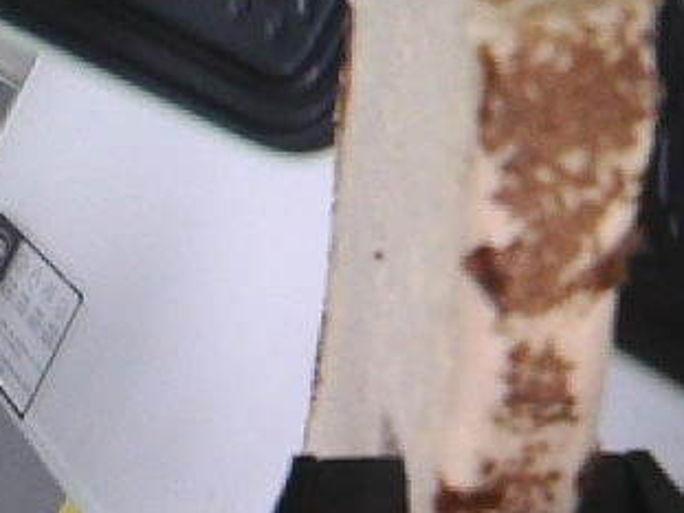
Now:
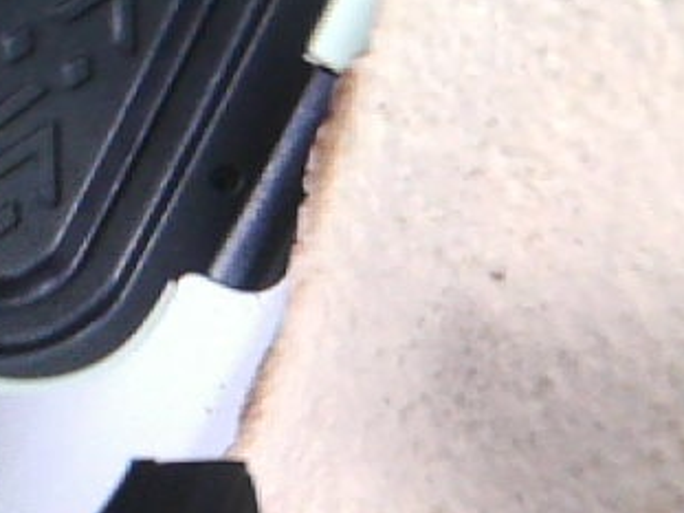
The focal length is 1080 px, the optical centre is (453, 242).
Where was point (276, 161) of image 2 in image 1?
hidden
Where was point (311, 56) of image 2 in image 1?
out of view
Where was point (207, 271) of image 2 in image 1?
hidden
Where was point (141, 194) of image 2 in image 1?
hidden
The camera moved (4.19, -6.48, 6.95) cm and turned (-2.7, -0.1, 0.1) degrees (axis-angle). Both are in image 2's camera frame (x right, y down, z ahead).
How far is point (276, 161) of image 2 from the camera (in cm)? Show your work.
Same point in image 1: hidden, so can't triangulate
Depth by eye ≈ 23.3 cm
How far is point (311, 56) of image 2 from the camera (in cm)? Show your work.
Same point in image 1: out of view, so can't triangulate
Depth by eye ≈ 22.8 cm
